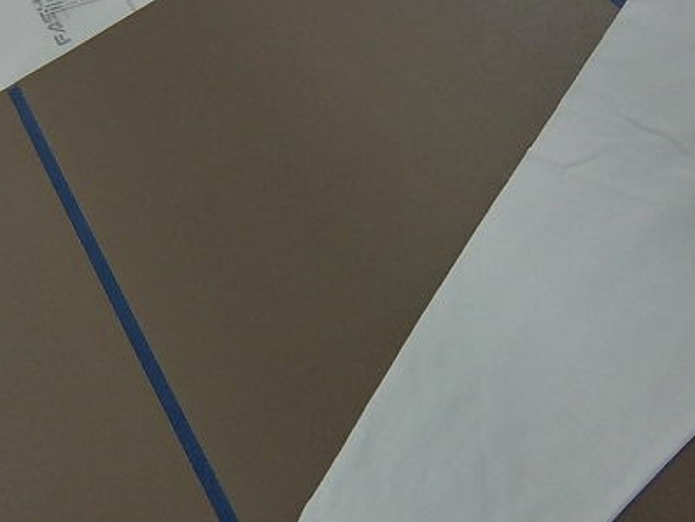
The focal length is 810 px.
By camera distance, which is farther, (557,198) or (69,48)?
(69,48)

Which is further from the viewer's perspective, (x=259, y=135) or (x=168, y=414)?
(x=259, y=135)

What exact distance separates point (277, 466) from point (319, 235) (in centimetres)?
15.0

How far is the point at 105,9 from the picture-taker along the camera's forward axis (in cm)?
75.8

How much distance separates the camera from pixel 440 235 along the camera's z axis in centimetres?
52.8

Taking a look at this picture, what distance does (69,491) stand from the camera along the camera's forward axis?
1.622 feet

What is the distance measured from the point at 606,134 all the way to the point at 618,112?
0.056 ft

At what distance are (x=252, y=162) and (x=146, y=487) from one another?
0.227 m

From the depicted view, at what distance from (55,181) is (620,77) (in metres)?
0.397

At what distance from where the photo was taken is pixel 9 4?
775 mm

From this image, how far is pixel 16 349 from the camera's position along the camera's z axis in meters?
0.532

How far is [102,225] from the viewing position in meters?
0.559

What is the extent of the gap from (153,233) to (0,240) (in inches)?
4.52

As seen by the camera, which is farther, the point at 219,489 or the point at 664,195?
the point at 664,195

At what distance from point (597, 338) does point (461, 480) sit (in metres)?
0.115

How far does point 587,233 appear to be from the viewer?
51.8cm

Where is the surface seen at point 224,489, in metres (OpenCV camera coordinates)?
(-0.073, 0.137, 0.486)

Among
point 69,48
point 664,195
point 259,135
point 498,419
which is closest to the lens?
point 498,419

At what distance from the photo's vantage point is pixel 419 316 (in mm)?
511

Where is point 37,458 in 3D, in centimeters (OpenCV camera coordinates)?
(-19.6, 12.5, 50.4)

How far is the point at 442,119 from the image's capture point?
1.833ft

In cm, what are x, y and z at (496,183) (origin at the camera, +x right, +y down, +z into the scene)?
(9.5, -5.1, 53.8)

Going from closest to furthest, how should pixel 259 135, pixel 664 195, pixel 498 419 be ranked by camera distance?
pixel 498 419 → pixel 664 195 → pixel 259 135
